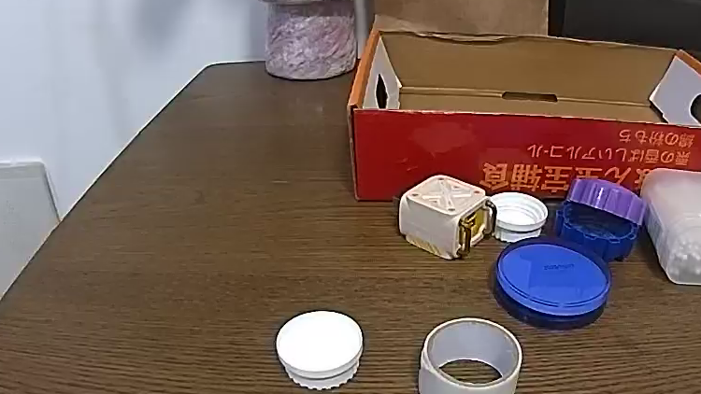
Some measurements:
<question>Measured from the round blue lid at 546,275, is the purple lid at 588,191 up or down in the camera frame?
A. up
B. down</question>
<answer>A</answer>
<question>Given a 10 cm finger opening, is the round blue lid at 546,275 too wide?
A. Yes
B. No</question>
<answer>B</answer>
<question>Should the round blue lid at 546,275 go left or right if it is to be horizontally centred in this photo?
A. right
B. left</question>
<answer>B</answer>
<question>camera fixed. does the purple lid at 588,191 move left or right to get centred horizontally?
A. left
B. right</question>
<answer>A</answer>
